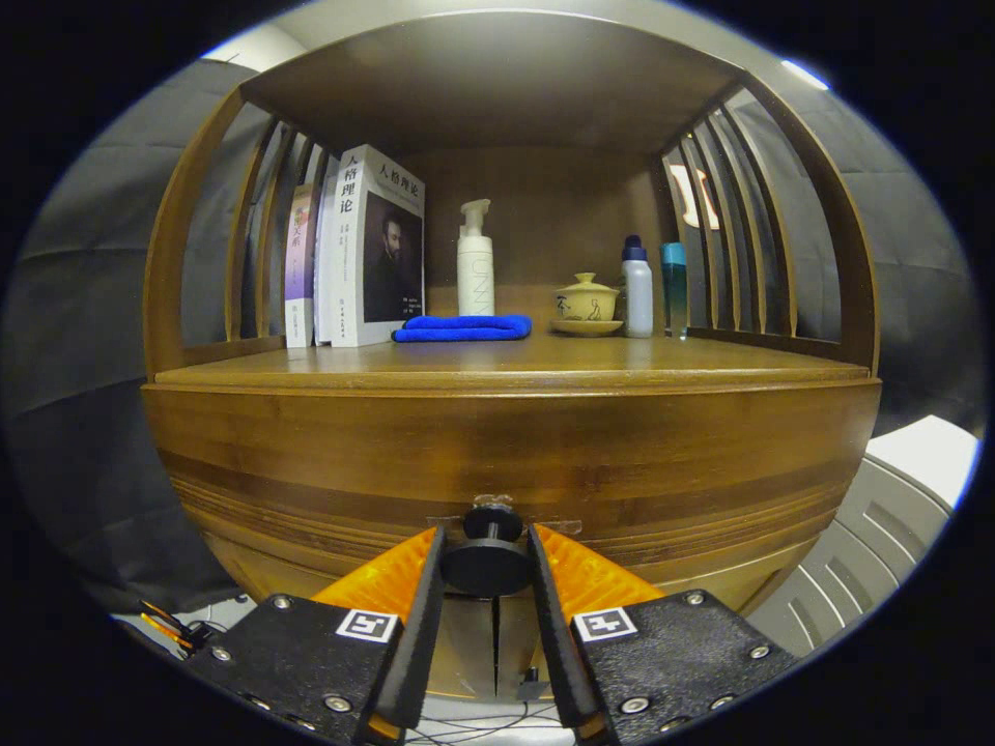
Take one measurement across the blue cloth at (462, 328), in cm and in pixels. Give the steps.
Physical size ≈ 13.8 cm
Opposite edges: (399, 329), (530, 327)
Apparent size = √((530 - 399)² + (329 - 327)²) = 131 px
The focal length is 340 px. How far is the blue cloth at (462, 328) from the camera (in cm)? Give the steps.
Depth = focal length × physical size / apparent size = 340 × 13.8 / 131 = 35.8 cm
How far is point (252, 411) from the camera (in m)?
0.147
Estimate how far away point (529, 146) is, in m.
0.414
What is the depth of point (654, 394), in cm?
13.0
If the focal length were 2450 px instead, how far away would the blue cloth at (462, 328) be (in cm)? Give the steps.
Depth = focal length × physical size / apparent size = 2450 × 13.8 / 131 = 258.1 cm
